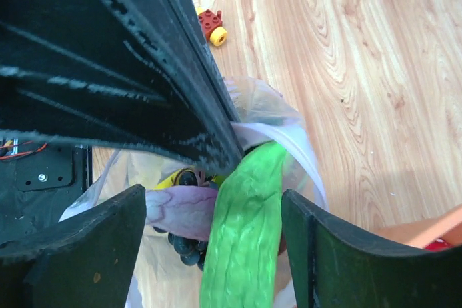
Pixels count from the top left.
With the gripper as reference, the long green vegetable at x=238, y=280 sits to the right.
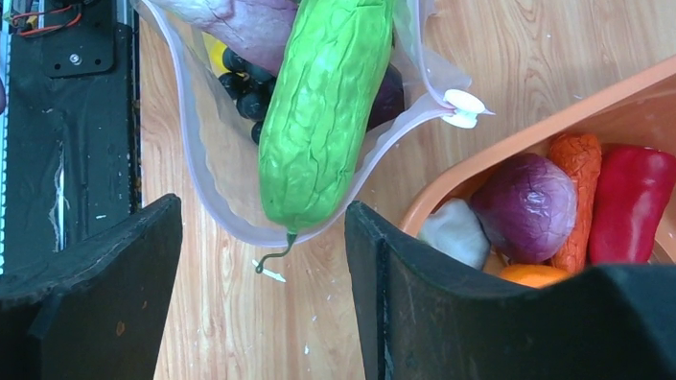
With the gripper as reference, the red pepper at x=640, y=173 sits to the right.
